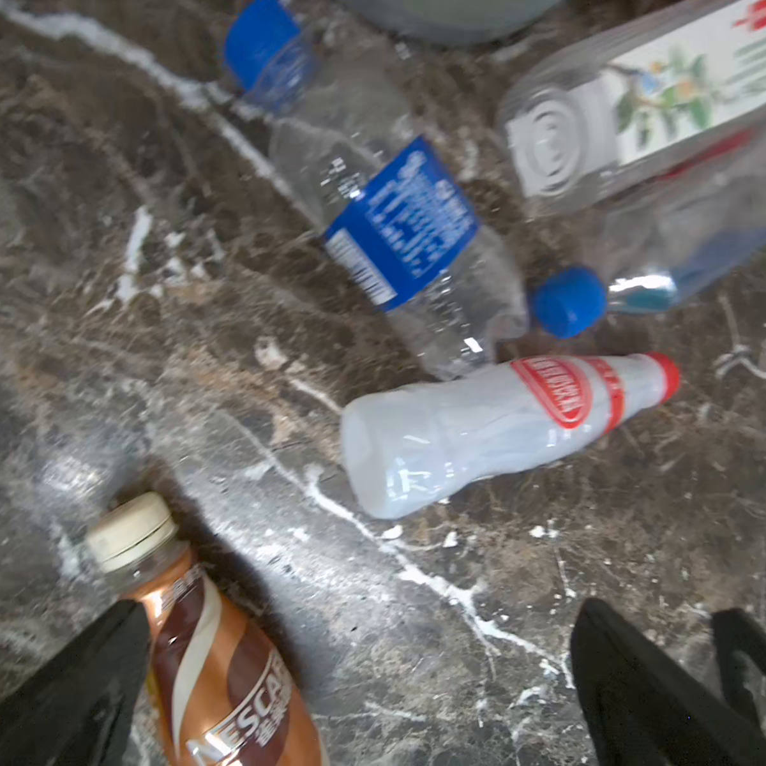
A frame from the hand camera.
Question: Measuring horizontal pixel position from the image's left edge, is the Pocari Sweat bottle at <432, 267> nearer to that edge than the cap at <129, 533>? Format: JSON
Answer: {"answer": "no"}

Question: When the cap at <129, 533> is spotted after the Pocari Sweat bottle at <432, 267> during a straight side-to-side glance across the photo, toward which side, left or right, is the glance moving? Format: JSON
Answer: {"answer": "left"}

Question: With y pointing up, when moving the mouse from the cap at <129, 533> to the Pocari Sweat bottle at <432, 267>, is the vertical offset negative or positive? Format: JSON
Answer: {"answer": "positive"}

